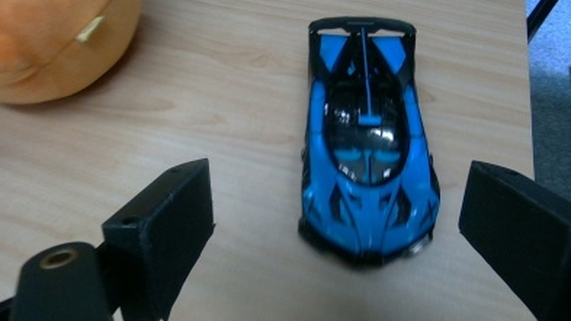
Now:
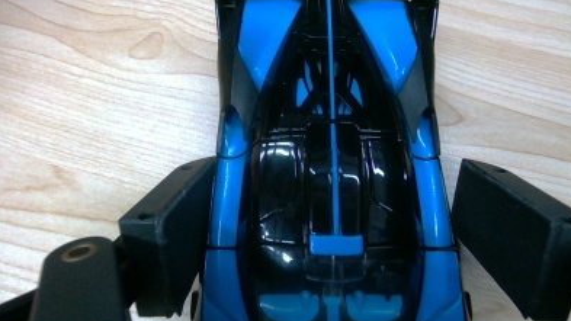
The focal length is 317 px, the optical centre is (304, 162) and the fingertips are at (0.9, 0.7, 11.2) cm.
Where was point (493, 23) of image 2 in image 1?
[453, 55]
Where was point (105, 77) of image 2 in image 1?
[238, 75]
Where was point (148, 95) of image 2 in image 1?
[262, 83]
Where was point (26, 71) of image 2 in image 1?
[197, 71]
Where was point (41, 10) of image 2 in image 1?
[202, 44]
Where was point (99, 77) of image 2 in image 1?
[235, 75]
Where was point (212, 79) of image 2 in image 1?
[297, 77]
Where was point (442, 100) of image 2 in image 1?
[423, 91]
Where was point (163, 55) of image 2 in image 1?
[269, 65]
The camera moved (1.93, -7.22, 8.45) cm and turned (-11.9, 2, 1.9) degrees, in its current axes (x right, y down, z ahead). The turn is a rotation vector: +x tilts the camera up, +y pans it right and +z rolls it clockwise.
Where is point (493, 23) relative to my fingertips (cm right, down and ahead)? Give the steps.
Match in image 1: (453, 55)
Lens distortion: small
With the camera's turn undone = (453, 55) rotated by (11.9, -2, -1.9) degrees = (449, -28)
Disparity in y = -28 - 23 = -51 px
Pixels from centre = -28 - 162 = -190 px
Depth = (focal length × move down - pixels from centre × move ahead) / disparity = (317 × (-7.22) - (-190) × 8.45) / (-51) = (-2288.74 - (-1605.5)) / (-51) = -683.24 / (-51) = 13.4 cm
Right of the camera = (x - centre x) × depth / focal length = (493 - 304) × 13.4 / 317 = 8.0 cm
Down from the camera = (y - centre y) × depth / focal length = (23 - 162) × 13.4 / 317 = -5.9 cm
Offset = (right, down, depth) - fingertips = (8.0, -5.9, 13.4) - (0.9, 0.7, 11.2) = (7.1, -6.6, 2.2) cm
Is that point where the fingertips would close? no
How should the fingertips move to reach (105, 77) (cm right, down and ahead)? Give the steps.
Match in image 1: (238, 75)
Lens distortion: small
With the camera's turn undone = (238, 75) rotated by (11.9, -2, -1.9) degrees = (216, 0)
Disparity in x = 216 - 105 = 111 px
Pixels from centre = 216 - 304 = -88 px
Depth = (focal length × move right - pixels from centre × move ahead) / disparity = (317 × 1.93 - (-88) × 8.45) / 111 = (611.81 - (-743.6)) / 111 = 1355.41 / 111 = 12.2 cm
Right of the camera = (x - centre x) × depth / focal length = (105 - 304) × 12.2 / 317 = -7.7 cm
Down from the camera = (y - centre y) × depth / focal length = (77 - 162) × 12.2 / 317 = -3.3 cm
Offset = (right, down, depth) - fingertips = (-7.7, -3.3, 12.2) - (0.9, 0.7, 11.2) = (-8.6, -4.0, 1.0) cm
Is that point where the fingertips would close? no
